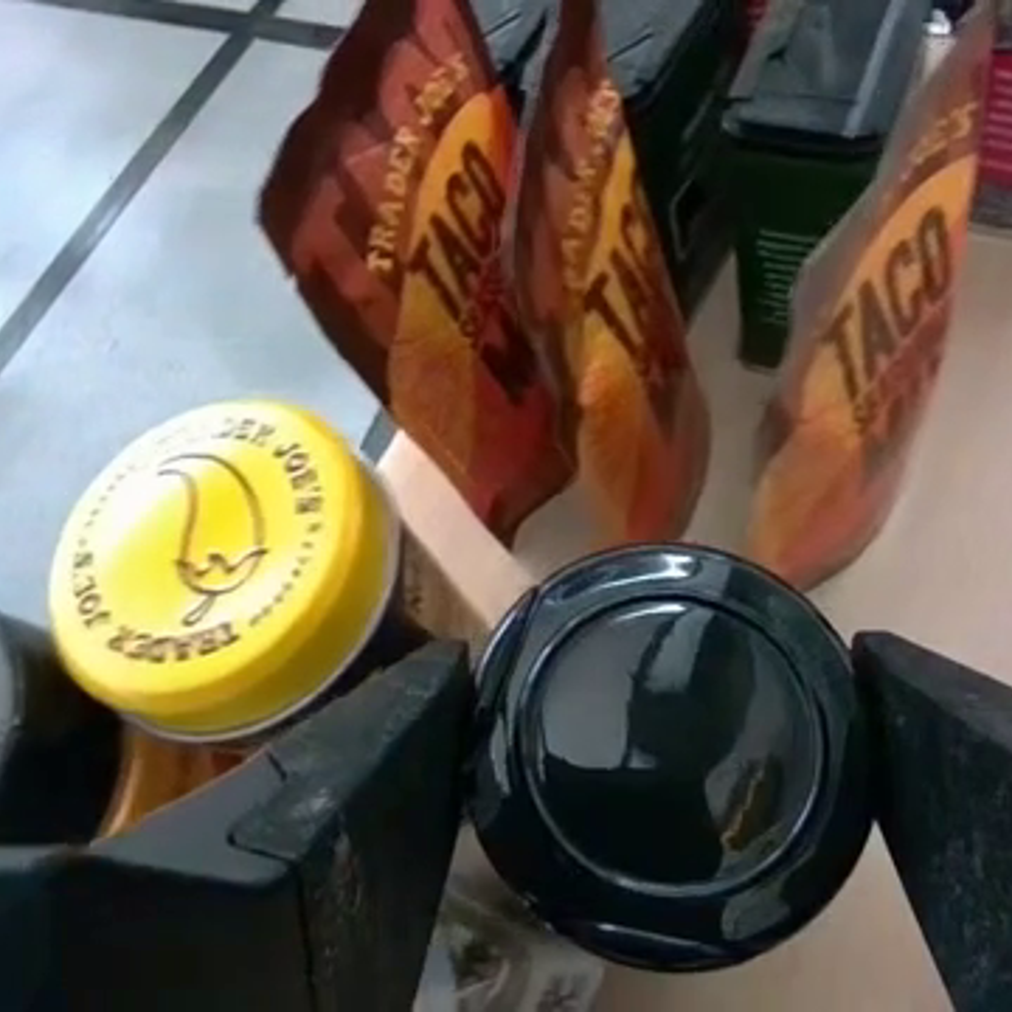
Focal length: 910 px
From this photo, how wide is the yellow lid at column 229, row 549?

About 1.8 inches.

How far off is the black-lid jar at column 670, row 805 from whoever took this picture?

About 3.6 inches.

Give me the direct distance from the yellow lid at column 229, row 549 to the black-lid jar at column 670, row 805.

About 2.7 inches.

Where along the depth axis is the yellow lid at column 229, row 549, counting from the camera?

About 4.9 inches.

